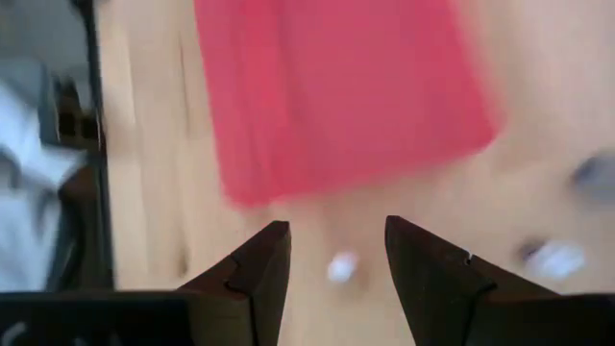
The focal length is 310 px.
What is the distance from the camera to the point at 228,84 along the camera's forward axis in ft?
1.009

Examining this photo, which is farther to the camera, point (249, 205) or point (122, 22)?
point (122, 22)

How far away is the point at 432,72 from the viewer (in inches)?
9.95

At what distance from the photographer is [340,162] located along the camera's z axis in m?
0.265

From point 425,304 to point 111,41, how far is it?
42.7 centimetres

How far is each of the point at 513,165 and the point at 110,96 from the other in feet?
1.317

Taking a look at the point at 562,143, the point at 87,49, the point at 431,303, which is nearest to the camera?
the point at 431,303

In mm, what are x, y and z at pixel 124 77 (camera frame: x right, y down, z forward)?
(-207, -108, 346)

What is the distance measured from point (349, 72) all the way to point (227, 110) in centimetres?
12.2

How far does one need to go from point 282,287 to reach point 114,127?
33.8cm

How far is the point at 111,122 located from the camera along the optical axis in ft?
1.123

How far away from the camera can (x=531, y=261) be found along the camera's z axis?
216 mm

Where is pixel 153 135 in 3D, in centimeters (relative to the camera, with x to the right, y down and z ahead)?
(-16.2, -4.0, 32.4)

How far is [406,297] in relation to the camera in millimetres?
88

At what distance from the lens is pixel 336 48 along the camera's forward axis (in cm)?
28.0

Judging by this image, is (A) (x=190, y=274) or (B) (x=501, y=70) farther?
(A) (x=190, y=274)

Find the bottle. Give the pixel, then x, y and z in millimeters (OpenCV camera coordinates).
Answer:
[342,266], at (28, 75, 254)

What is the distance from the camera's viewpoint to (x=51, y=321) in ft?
0.114
